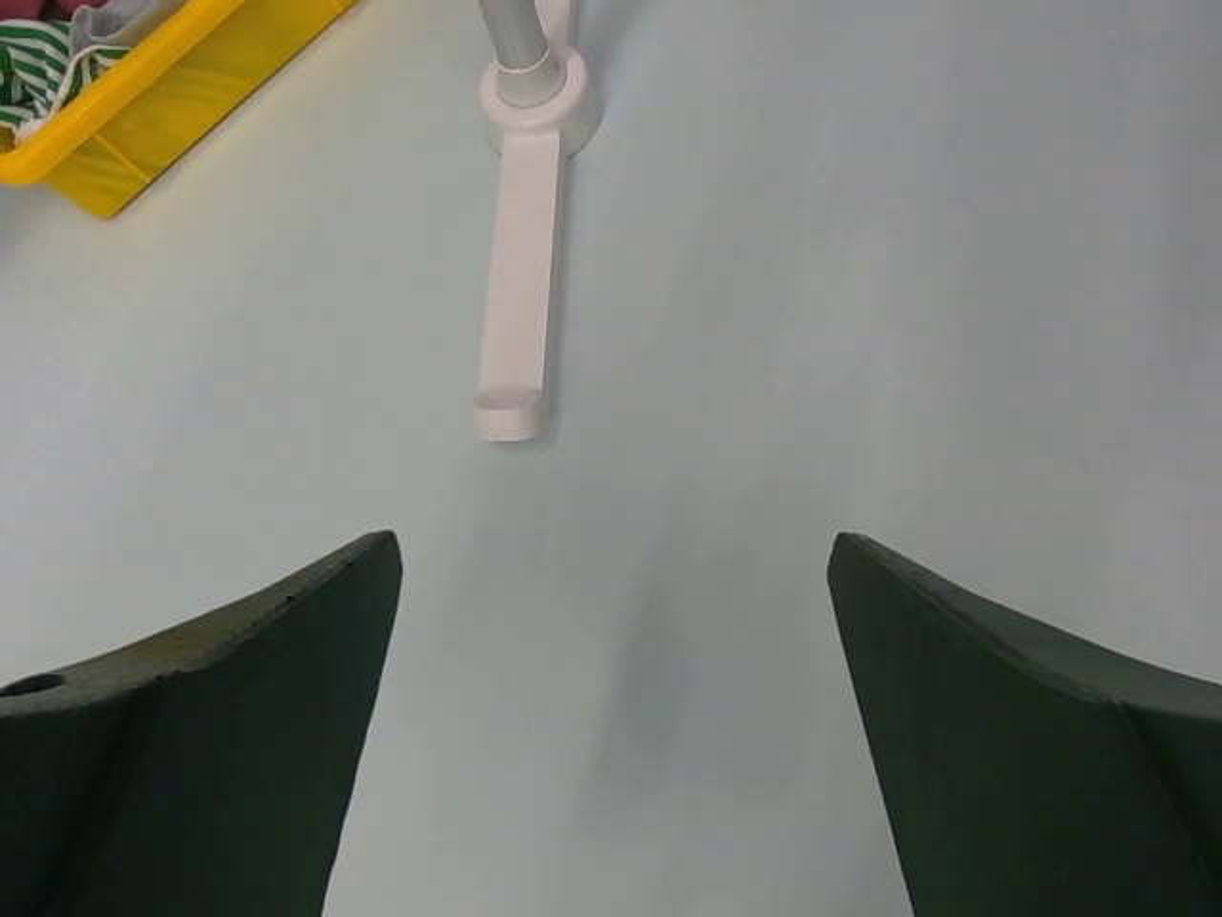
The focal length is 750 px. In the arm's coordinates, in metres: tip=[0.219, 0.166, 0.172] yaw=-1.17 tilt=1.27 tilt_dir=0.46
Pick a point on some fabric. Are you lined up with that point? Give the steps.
Fabric: pixel (44, 75)
Spot straight below the gripper: (698, 650)
Error right in the picture: about -0.306 m
Error up in the picture: about 0.278 m
Picture right, in the arm's axes = (cos(yaw), sin(yaw)) = (cos(-1.17), sin(-1.17)) = (0.390, -0.921)
Picture up, in the arm's axes = (-sin(yaw), cos(yaw)) = (0.921, 0.390)
Move = error right * picture right + error up * picture up = -0.306 * (0.390, -0.921) + 0.278 * (0.921, 0.390) = (0.137, 0.390) m
New position = tip + move = (0.219, 0.166) + (0.137, 0.390) = (0.356, 0.556) m
Length of the move = sqrt(0.137^2 + 0.390^2) = 0.413 m
Lined up (within 0.02 m)? 0.413 >= 0.02, so no
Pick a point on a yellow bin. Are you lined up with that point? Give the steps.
Yellow bin: pixel (193, 71)
Spot straight below the gripper: (698, 650)
Error right in the picture: about -0.254 m
Error up in the picture: about 0.305 m
Picture right, in the arm's axes = (cos(yaw), sin(yaw)) = (cos(-1.17), sin(-1.17)) = (0.390, -0.921)
Picture up, in the arm's axes = (-sin(yaw), cos(yaw)) = (0.921, 0.390)
Move = error right * picture right + error up * picture up = -0.254 * (0.390, -0.921) + 0.305 * (0.921, 0.390) = (0.182, 0.353) m
New position = tip + move = (0.219, 0.166) + (0.182, 0.353) = (0.401, 0.519) m
Length of the move = sqrt(0.182^2 + 0.353^2) = 0.397 m
Lined up (within 0.02 m)? 0.397 >= 0.02, so no
